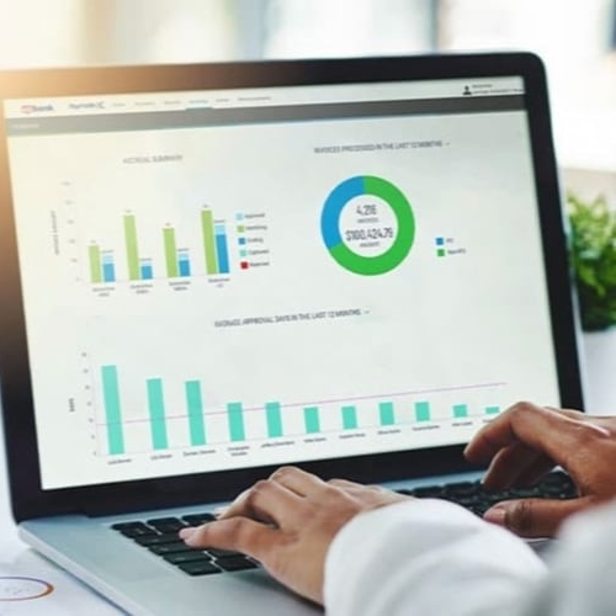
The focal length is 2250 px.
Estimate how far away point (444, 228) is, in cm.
130.3
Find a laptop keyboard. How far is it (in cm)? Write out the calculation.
Pixel: (237, 561)
Edge pixels: (111, 527), (573, 483)
Size in the image = √((573 - 111)² + (527 - 483)²) = 464 px
True size ≈ 24.0 cm
Distance = focal length · true size / size in the image = 2250 · 24.0 / 464 = 116.4 cm
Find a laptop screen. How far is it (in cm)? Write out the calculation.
Pixel: (275, 274)
Edge pixels: (24, 298), (541, 249)
Size in the image = √((541 - 24)² + (298 - 249)²) = 519 px
True size ≈ 29.1 cm
Distance = focal length · true size / size in the image = 2250 · 29.1 / 519 = 126.2 cm
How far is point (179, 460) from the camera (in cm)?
122.8
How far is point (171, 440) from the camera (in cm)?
122.8
